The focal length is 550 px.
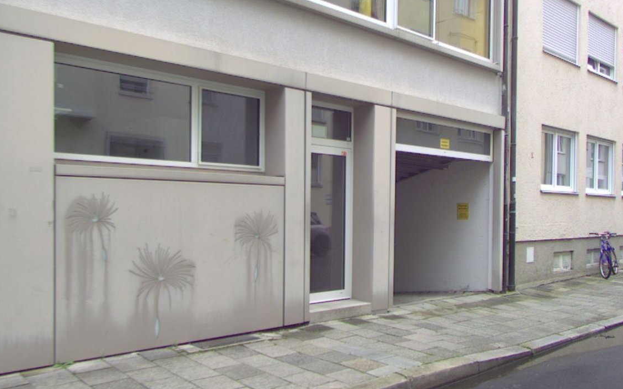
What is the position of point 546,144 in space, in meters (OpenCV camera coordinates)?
(5.24, -1.07, 12.73)

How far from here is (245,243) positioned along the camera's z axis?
246 inches

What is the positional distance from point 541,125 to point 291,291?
23.6 feet

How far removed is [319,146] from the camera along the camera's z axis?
7658 mm

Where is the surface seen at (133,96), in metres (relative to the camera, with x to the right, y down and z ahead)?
(-3.26, -1.71, 9.97)

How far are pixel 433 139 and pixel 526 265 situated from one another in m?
3.70

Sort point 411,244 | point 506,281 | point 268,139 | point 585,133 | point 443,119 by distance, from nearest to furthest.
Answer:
point 268,139, point 443,119, point 506,281, point 411,244, point 585,133

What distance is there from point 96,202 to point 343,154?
404cm

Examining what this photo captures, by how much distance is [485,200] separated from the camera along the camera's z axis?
10.5 meters

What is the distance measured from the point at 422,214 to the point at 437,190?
581mm

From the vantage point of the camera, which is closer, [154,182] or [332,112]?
[154,182]

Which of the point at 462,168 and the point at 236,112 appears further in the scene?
the point at 462,168

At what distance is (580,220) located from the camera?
1269 centimetres

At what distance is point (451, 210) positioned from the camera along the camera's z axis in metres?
11.0

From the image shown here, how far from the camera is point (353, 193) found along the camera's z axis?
809 centimetres

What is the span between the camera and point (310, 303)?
739cm

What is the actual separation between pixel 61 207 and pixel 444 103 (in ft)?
20.0

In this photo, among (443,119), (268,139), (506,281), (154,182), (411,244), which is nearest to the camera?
(154,182)

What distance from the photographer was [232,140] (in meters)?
7.31

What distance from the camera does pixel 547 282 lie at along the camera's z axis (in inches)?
453

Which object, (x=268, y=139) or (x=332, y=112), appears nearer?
(x=268, y=139)

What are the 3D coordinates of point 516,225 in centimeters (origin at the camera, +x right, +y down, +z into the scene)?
(380, 55, 1045)

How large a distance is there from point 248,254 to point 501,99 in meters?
6.25
